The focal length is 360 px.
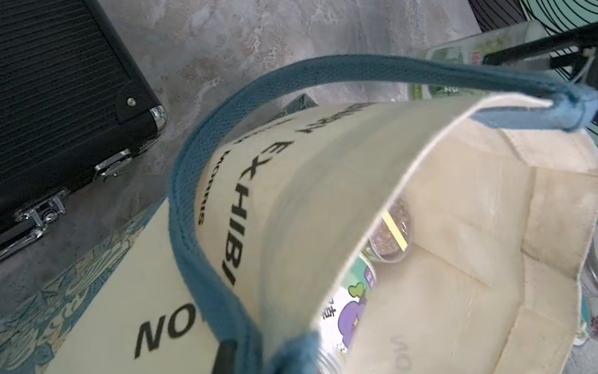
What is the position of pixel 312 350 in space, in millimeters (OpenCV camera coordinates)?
(2, 31, 78)

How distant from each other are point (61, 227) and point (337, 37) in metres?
0.39

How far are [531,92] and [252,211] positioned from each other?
9.8 cm

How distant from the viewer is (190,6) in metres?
0.36

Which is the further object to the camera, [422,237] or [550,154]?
[422,237]

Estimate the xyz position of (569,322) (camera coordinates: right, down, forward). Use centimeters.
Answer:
(17.5, 8.1, 26.9)

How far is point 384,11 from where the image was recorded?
557 mm

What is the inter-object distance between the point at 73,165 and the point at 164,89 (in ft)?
0.44

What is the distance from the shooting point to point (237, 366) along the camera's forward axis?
8.5 cm

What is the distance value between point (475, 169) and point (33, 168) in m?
0.30

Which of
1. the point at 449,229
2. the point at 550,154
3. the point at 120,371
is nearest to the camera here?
the point at 120,371

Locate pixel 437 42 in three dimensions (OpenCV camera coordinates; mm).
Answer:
(229, -229, 616)

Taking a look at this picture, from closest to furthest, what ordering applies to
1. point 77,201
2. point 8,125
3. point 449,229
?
point 8,125 → point 77,201 → point 449,229

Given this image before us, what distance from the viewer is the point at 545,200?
0.26 meters

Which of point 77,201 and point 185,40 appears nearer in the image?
point 77,201

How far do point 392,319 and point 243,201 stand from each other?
0.836ft

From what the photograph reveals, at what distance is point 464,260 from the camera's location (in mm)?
313

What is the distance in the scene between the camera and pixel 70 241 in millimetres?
260

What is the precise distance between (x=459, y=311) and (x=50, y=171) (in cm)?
31.7

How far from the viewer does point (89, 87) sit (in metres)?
0.23

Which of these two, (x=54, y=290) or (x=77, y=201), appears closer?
(x=54, y=290)

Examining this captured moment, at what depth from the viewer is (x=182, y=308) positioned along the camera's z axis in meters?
0.11

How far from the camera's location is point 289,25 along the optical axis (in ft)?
1.45
